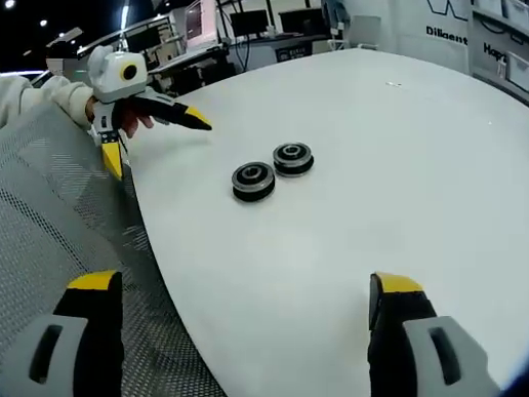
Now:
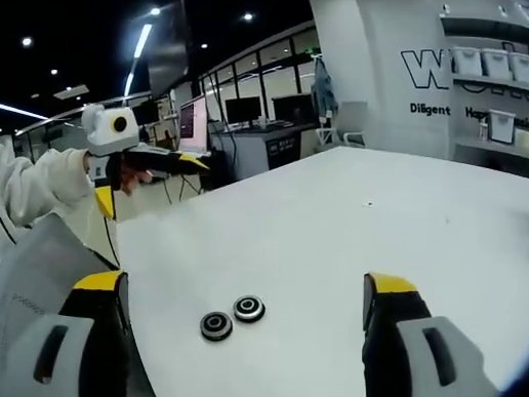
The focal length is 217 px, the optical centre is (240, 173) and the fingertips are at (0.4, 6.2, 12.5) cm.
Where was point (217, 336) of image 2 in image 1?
[253, 192]
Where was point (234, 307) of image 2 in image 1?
[274, 155]
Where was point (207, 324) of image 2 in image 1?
[242, 176]
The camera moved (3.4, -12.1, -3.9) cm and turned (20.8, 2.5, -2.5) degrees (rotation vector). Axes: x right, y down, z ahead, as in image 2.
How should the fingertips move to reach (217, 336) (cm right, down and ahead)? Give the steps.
Same point in image 1: (253, 192)
Lens distortion: too large to triangulate
Depth by eye ≈ 21.7 cm
Right of the camera ≈ -2.9 cm
Down from the camera ≈ 20.5 cm
From the fingertips = (right, down, depth) - fingertips = (-2.9, 20.5, 21.7) - (0.4, 6.2, 12.5) = (-3.3, 14.3, 9.2) cm
Is that point where the fingertips would close? no
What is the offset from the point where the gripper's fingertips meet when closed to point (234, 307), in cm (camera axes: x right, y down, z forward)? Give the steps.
Same point in image 1: (274, 155)
Lens distortion: too large to triangulate
Depth by eye ≈ 26.2 cm
Right of the camera ≈ -0.8 cm
Down from the camera ≈ 18.6 cm
From the fingertips = (right, down, depth) - fingertips = (-0.8, 18.6, 26.2) - (0.4, 6.2, 12.5) = (-1.2, 12.4, 13.7) cm
Is that point where the fingertips would close? no
